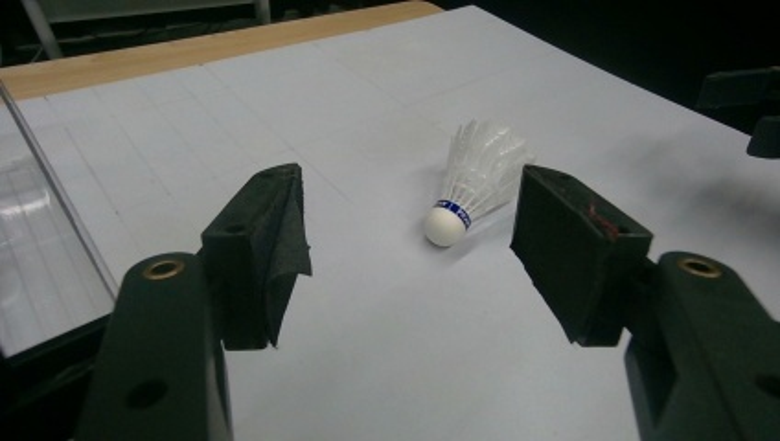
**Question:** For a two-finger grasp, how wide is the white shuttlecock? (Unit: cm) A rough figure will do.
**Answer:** around 4 centimeters

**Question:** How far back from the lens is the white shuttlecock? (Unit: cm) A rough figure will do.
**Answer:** around 24 centimeters

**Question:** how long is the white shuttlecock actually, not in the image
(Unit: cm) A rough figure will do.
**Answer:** around 8 centimeters

